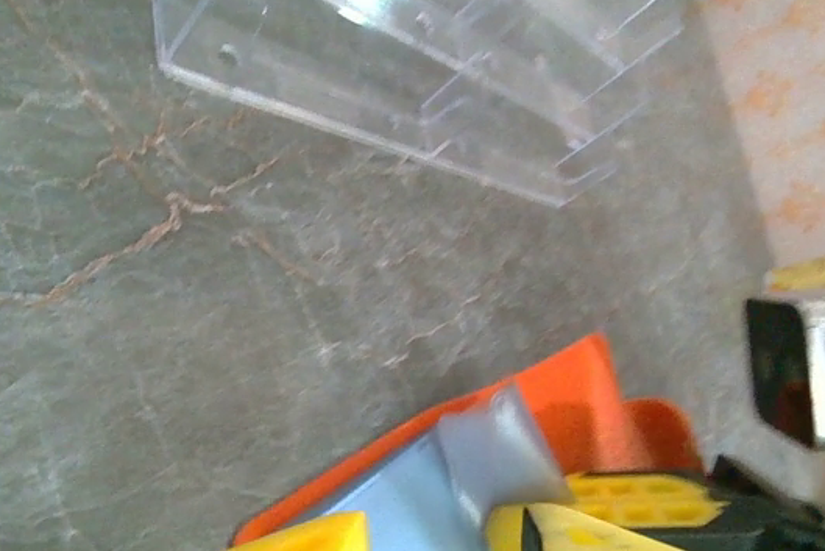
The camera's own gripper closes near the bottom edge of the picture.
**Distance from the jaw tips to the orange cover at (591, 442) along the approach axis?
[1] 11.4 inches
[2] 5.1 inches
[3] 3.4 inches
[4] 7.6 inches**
2

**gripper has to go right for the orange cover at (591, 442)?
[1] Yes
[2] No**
1

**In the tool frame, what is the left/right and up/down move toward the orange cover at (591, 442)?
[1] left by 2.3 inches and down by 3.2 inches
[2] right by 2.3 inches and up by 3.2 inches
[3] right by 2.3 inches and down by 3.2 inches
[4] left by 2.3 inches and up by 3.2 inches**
3

